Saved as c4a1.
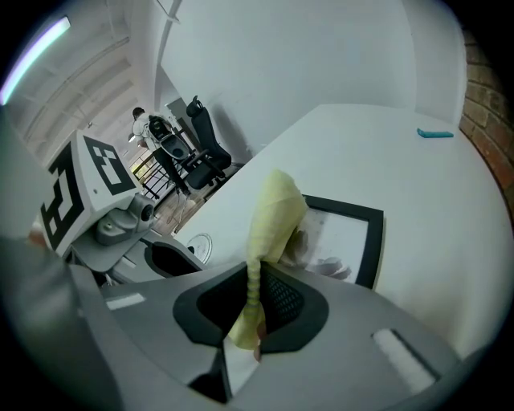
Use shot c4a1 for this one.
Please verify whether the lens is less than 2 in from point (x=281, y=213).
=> No
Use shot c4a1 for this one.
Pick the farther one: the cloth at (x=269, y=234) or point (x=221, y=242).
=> Point (x=221, y=242)
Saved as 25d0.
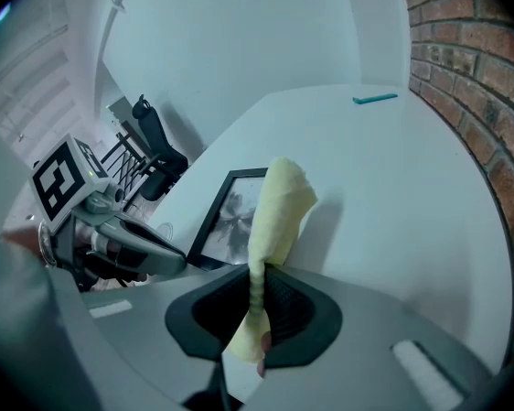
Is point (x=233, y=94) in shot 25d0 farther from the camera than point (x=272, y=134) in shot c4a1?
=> No
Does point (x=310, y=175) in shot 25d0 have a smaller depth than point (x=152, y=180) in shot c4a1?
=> Yes
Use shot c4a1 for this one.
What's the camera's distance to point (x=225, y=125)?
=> 51.5 in
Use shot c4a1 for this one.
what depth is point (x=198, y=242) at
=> 7.4 in
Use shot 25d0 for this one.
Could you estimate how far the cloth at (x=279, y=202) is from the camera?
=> 4.3 in
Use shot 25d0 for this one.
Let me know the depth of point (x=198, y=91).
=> 31.9 in
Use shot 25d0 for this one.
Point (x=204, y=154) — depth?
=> 13.5 in
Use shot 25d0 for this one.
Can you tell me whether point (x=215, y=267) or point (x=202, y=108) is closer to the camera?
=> Point (x=215, y=267)
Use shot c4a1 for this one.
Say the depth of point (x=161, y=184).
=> 106.0 in
